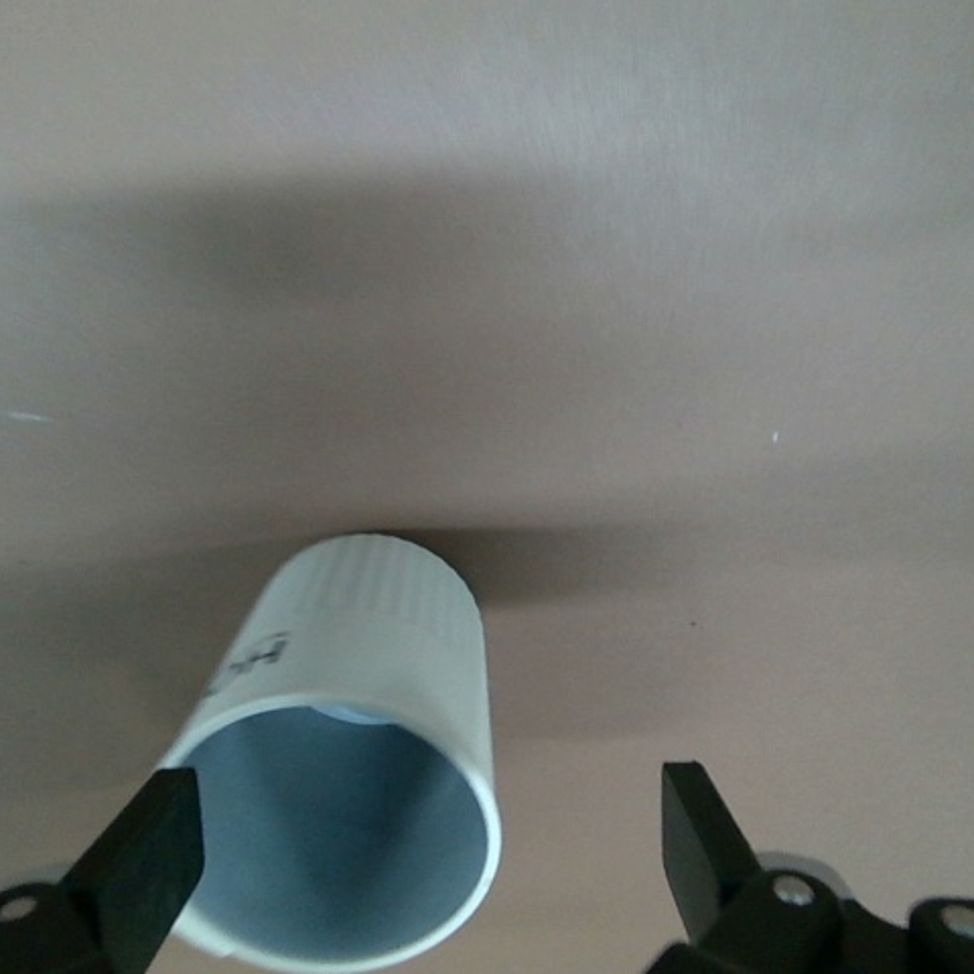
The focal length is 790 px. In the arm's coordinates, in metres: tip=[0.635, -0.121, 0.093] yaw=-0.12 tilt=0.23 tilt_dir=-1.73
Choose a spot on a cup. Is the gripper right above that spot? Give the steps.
Cup: pixel (406, 853)
Where the gripper would land: (439, 714)
Error right in the image ≈ -0.012 m
Error up in the image ≈ -0.054 m
Image right, in the arm's axes = (cos(yaw), sin(yaw)) = (cos(-0.12), sin(-0.12)) = (0.993, -0.120)
Image up, in the arm's axes = (-sin(yaw), cos(yaw)) = (0.120, 0.993)
Move = error right · image right + error up · image up = -0.012 · (0.993, -0.120) + (-0.054) · (0.120, 0.993) = (-0.018, -0.052) m
Goal = tip + move = (0.635, -0.121) + (-0.018, -0.052) = (0.617, -0.173) m
Distance to move = √((-0.018)² + (-0.052)²) = 0.055 m
Lined up (within 0.02 m)? 0.055 ≥ 0.02, so no
